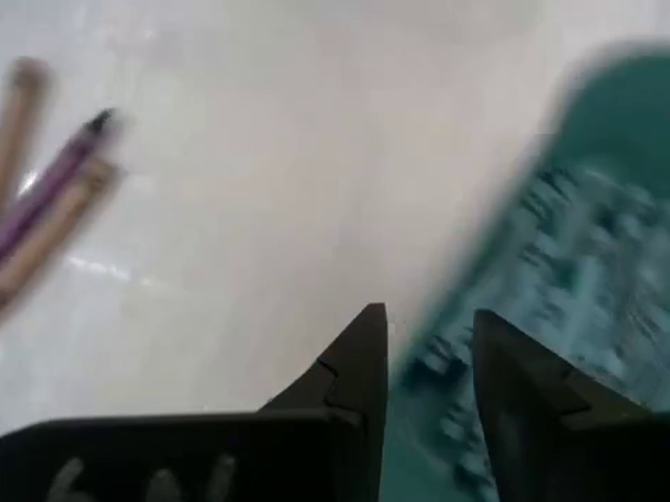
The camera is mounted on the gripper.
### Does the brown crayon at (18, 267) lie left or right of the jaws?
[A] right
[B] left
[B]

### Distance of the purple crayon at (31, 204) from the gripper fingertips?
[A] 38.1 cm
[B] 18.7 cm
[B]

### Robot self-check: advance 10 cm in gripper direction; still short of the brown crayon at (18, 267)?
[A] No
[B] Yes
[A]

